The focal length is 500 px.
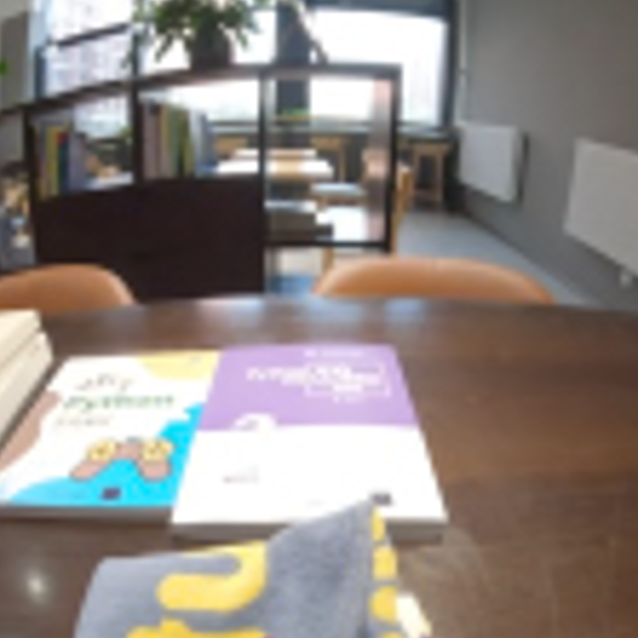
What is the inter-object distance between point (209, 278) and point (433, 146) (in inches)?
177.40

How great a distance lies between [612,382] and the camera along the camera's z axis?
0.53 metres

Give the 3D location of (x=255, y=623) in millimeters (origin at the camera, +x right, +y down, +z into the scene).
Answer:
(-30, 133, 193)

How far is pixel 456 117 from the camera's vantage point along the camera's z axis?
5340 millimetres

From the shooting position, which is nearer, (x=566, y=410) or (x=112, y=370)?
(x=566, y=410)

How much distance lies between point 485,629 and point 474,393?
0.28 m

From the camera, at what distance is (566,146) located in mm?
3204

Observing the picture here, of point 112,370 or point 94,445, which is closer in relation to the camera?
point 94,445

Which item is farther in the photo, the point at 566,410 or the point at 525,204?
the point at 525,204

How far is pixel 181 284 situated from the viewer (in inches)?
59.46

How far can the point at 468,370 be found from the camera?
0.54 m

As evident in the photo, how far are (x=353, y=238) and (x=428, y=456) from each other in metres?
1.21

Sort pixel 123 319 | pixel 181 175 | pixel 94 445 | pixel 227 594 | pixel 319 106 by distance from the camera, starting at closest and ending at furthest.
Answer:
1. pixel 227 594
2. pixel 94 445
3. pixel 123 319
4. pixel 181 175
5. pixel 319 106

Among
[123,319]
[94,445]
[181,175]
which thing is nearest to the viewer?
[94,445]

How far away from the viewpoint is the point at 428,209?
5669 mm

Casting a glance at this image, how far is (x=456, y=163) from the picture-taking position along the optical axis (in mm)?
5339

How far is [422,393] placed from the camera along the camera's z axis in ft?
1.60

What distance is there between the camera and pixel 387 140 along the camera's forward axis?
1460mm

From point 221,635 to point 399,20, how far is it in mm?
6100

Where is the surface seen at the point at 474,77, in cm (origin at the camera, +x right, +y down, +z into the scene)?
(157.5, -271.0, 478.9)

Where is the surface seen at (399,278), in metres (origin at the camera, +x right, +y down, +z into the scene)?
(0.124, -0.066, 0.785)

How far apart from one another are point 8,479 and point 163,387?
17.4cm

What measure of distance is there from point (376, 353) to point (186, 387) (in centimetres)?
19.9
